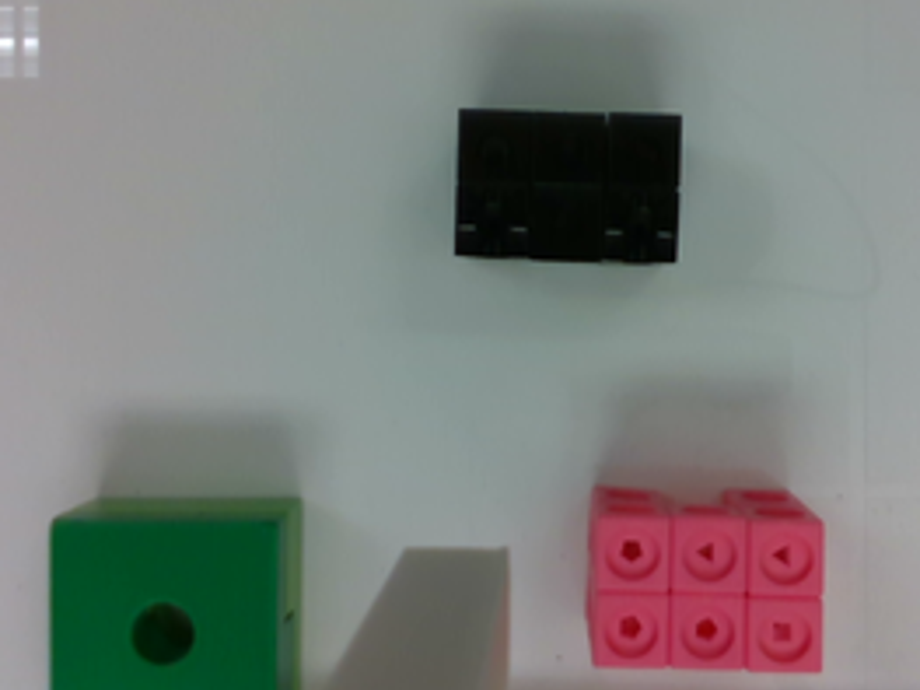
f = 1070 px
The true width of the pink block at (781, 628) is 0.019 metres.
